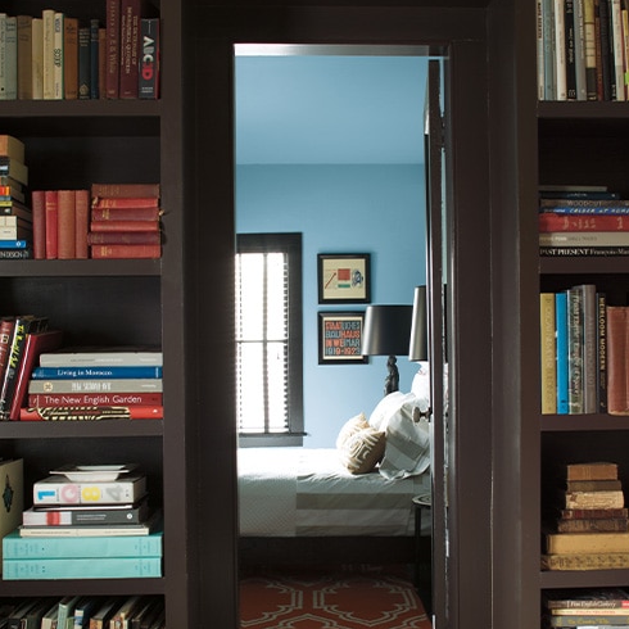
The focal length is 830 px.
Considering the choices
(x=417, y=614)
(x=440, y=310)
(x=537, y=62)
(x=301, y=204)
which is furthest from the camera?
(x=301, y=204)

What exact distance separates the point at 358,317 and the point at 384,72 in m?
2.48

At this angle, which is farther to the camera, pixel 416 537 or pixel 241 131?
pixel 241 131

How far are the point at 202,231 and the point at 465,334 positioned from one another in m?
0.75

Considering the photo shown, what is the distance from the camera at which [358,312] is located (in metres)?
6.36

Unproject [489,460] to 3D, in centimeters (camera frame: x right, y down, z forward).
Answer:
(47, 39, 223)

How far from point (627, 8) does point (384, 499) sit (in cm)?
260

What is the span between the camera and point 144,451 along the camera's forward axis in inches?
87.4

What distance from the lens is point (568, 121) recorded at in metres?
1.98

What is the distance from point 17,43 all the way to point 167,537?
3.96ft

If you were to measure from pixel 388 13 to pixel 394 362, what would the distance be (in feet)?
12.0

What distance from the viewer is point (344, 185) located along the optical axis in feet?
20.9

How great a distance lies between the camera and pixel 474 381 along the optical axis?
2.22m

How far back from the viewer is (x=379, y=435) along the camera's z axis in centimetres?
416

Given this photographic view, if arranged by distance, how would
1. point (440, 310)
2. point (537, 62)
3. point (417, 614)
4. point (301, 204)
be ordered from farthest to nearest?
point (301, 204), point (417, 614), point (440, 310), point (537, 62)

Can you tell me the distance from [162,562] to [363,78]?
3023 mm

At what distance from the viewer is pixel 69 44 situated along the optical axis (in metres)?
1.96

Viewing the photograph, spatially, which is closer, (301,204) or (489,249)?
(489,249)

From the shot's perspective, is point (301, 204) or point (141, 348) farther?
point (301, 204)

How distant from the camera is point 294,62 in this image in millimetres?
4083

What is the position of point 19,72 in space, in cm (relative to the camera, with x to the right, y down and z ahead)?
(-70, -57, 197)

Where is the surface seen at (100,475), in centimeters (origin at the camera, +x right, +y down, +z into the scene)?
(-51, 38, 199)

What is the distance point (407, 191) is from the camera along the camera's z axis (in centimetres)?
634
